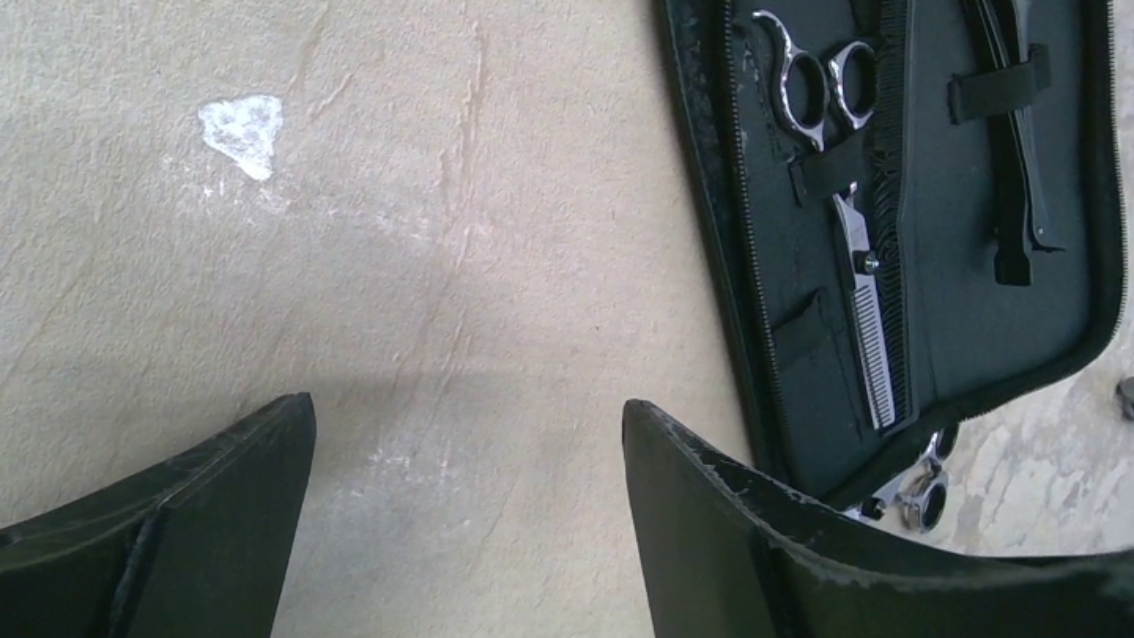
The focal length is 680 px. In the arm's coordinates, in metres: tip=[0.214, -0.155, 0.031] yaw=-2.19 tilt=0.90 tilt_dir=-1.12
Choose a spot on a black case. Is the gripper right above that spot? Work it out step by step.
Black case: pixel (999, 336)
Going straight down, the gripper lands at: (421, 393)
Offset right in the image ≈ 0.249 m
Offset up in the image ≈ 0.000 m
Image right, in the arm's axes = (cos(yaw), sin(yaw)) = (cos(-2.19), sin(-2.19)) = (-0.580, -0.814)
Image up, in the arm's axes = (-sin(yaw), cos(yaw)) = (0.814, -0.580)
Move = offset right × image right + offset up × image up = 0.249 × (-0.580, -0.814) + 0.000 × (0.814, -0.580) = (-0.144, -0.203) m
Target = tip + move = (0.214, -0.155) + (-0.144, -0.203) = (0.070, -0.358) m
Length of the move = √((-0.144)² + (-0.203)²) = 0.249 m
Lined up (within 0.02 m)? 0.249 ≥ 0.02, so no
